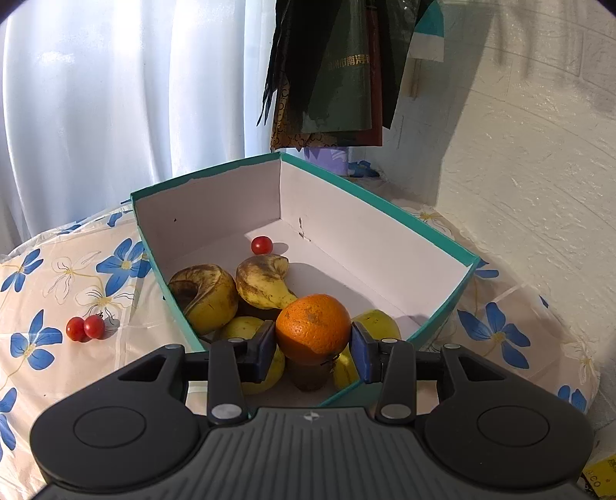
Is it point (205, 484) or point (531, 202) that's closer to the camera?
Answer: point (205, 484)
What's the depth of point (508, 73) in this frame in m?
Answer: 0.262 meters
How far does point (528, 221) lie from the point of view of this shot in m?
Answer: 0.319 meters
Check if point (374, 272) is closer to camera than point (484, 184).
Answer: yes
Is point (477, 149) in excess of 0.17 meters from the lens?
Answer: yes
